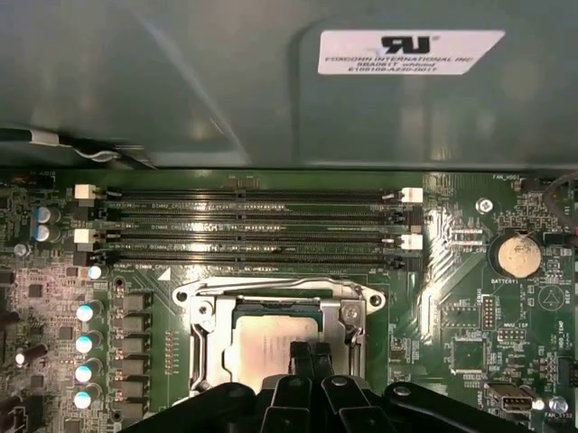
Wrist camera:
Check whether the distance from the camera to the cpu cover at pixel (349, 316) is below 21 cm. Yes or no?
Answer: Yes.
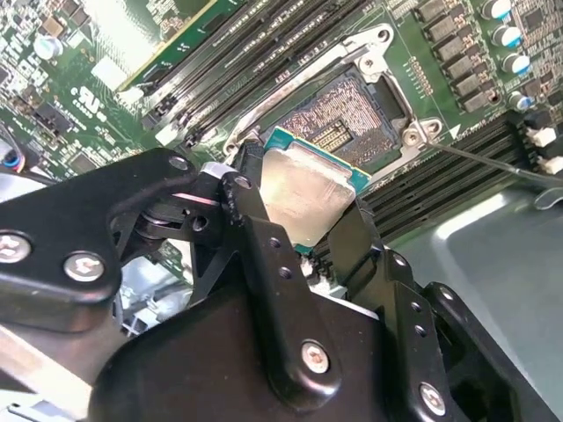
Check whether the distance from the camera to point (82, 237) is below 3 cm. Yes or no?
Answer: No.
